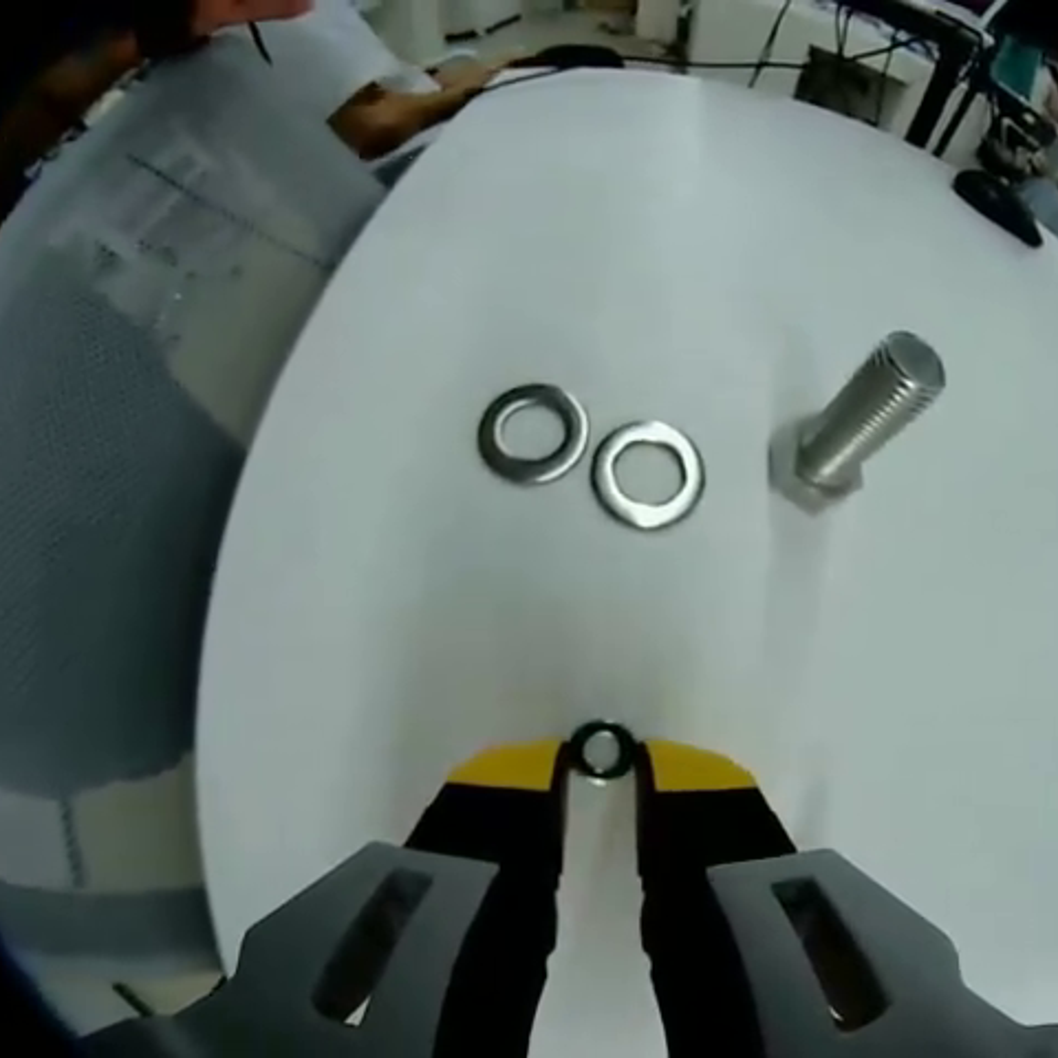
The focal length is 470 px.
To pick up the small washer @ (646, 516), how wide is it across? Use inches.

1.4 in.

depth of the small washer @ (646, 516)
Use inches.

5.4 in.

